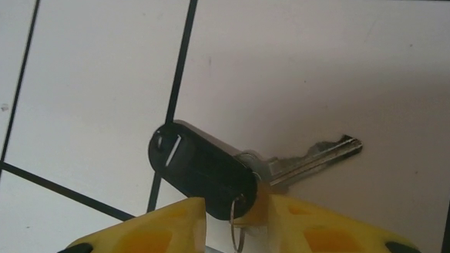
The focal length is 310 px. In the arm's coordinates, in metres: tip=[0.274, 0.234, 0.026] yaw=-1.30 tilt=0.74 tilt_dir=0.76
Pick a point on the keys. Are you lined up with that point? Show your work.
Keys: pixel (203, 162)
Spot straight below the gripper: (251, 205)
Gap right in the picture ≈ -0.018 m
Gap up in the picture ≈ 0.014 m
Picture right, in the arm's axes = (cos(yaw), sin(yaw)) = (cos(-1.30), sin(-1.30)) = (0.267, -0.964)
Picture up, in the arm's axes = (-sin(yaw), cos(yaw)) = (0.964, 0.267)
Move = gap right × picture right + gap up × picture up = -0.018 × (0.267, -0.964) + 0.014 × (0.964, 0.267) = (0.009, 0.021) m
New position = tip + move = (0.274, 0.234) + (0.009, 0.021) = (0.283, 0.255) m
Length of the move = √(0.009² + 0.021²) = 0.023 m
Lined up (within 0.02 m)? 0.023 ≥ 0.02, so no
